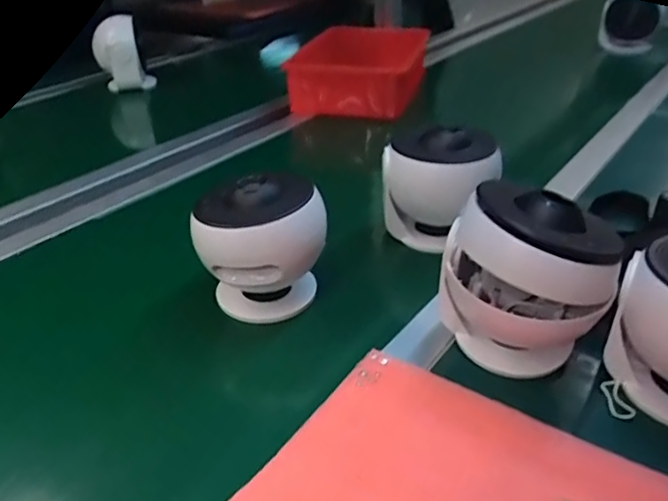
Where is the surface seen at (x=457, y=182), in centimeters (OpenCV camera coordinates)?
(11.3, -6.3, 52.8)

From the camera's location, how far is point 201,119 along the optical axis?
1.411 meters

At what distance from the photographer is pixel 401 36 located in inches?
42.55

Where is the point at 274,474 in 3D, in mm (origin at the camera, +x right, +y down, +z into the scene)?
(-38, 141, 364)

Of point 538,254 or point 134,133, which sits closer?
point 538,254

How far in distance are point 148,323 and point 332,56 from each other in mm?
761

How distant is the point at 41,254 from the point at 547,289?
1.648 ft

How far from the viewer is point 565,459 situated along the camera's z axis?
0.367 meters

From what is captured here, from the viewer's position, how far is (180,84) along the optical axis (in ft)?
4.490

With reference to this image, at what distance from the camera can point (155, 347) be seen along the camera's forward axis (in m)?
0.598

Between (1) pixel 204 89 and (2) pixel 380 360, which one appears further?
(1) pixel 204 89

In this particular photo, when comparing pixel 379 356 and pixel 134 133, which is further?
pixel 134 133

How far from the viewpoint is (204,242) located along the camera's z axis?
0.470m

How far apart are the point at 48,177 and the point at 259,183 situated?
0.919m

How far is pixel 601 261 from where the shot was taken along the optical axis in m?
0.359

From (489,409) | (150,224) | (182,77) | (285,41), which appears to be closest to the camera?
(489,409)

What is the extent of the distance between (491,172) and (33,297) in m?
0.502

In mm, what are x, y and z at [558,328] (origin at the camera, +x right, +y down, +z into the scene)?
(151, 52, 389)

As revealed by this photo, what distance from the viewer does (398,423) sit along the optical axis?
390mm

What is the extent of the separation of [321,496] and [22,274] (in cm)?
43.2

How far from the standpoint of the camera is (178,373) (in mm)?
595

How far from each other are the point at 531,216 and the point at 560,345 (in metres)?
0.097

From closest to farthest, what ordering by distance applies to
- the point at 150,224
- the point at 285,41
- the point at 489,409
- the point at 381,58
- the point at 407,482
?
the point at 407,482 < the point at 489,409 < the point at 150,224 < the point at 381,58 < the point at 285,41
